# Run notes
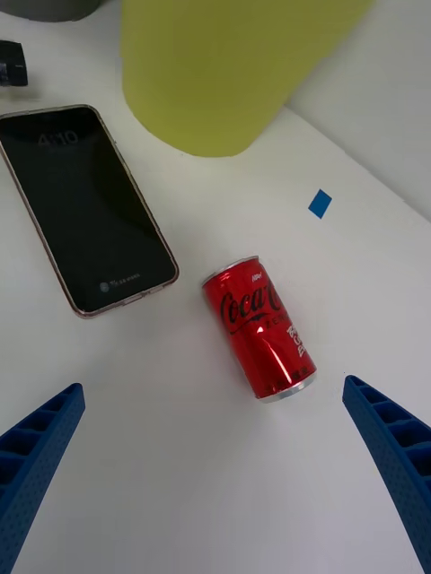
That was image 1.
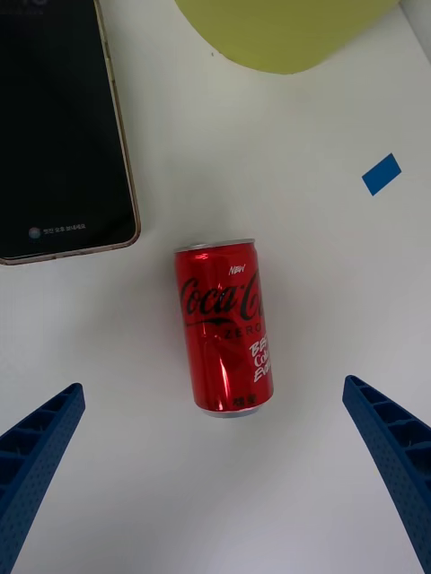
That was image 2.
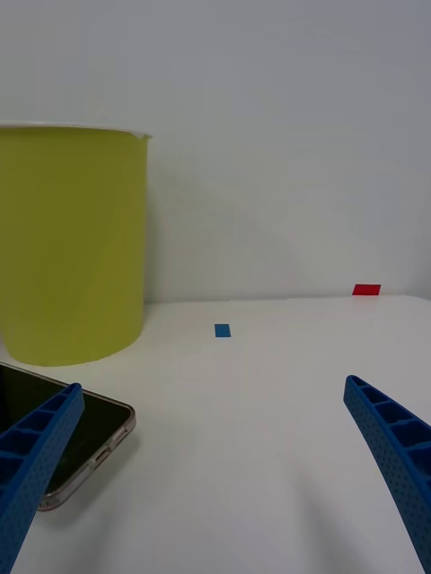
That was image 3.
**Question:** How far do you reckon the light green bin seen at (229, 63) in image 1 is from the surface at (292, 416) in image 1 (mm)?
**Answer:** 283

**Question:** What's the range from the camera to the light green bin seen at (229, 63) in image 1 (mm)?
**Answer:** 256

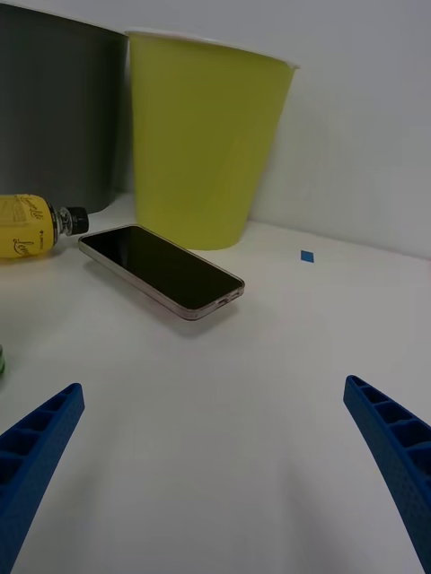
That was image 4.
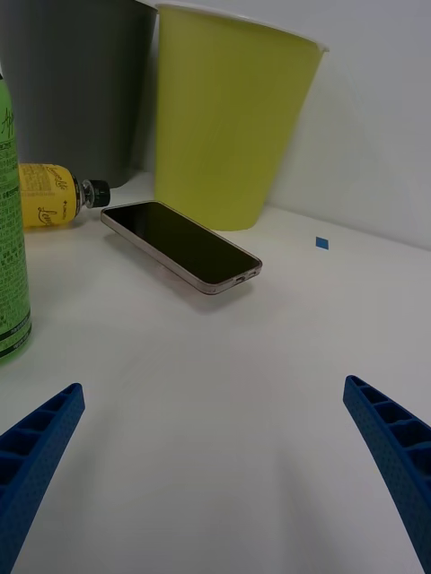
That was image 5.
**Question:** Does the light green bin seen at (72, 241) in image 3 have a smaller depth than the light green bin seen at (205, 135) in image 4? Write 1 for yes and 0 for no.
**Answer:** 1

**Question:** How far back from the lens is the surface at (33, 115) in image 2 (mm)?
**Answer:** 182

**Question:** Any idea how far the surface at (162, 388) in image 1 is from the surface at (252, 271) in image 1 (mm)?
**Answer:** 111

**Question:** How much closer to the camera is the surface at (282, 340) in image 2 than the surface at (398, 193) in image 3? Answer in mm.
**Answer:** 249

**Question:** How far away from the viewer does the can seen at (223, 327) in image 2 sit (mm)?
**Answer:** 204

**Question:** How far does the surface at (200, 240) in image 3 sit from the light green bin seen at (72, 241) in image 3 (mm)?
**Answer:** 223

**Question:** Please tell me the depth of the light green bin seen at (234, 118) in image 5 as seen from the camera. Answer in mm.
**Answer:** 390

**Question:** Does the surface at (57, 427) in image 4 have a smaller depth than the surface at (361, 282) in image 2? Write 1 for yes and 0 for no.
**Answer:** 1

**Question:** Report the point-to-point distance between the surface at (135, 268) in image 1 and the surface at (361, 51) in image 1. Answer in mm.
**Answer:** 329

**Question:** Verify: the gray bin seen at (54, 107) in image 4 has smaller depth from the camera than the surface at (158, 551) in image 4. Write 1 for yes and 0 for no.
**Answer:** 0

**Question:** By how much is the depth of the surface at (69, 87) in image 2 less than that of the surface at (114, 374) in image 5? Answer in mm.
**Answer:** 51

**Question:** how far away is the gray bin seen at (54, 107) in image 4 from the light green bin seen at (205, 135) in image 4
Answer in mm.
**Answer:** 182

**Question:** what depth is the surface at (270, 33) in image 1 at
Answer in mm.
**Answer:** 233

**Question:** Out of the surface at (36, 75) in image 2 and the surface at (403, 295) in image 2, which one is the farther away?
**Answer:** surface at (403, 295) in image 2

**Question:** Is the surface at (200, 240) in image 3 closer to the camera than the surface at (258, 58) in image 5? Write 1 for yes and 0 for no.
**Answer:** 0

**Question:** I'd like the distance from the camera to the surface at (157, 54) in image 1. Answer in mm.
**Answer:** 271

